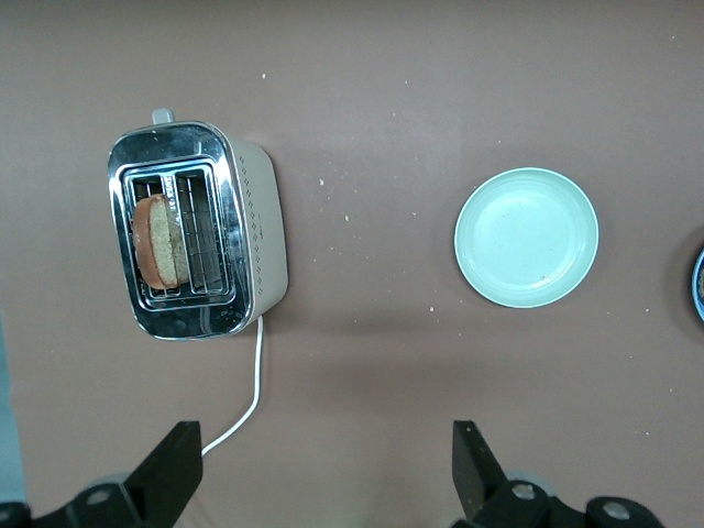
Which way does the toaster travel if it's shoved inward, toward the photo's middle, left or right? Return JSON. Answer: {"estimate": "right"}
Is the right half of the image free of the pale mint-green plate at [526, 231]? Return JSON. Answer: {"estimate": "no"}
